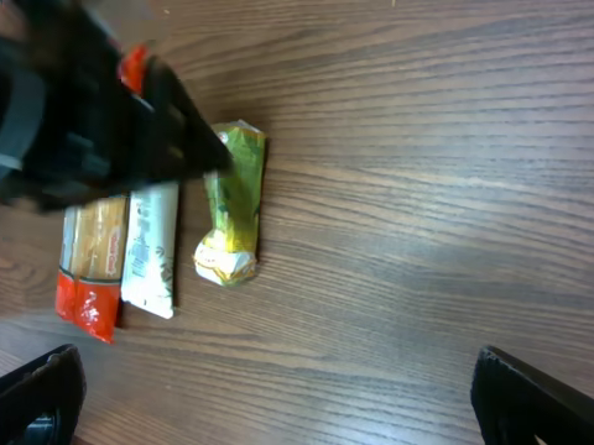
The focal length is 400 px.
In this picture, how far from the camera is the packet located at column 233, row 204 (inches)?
About 13.1 inches.

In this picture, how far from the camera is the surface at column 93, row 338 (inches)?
About 17.9 inches.

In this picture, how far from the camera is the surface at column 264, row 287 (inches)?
About 14.7 inches.

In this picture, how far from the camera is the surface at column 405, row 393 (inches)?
About 12.8 inches.

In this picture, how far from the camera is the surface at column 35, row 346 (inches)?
About 19.4 inches.

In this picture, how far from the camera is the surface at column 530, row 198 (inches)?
About 11.7 inches.

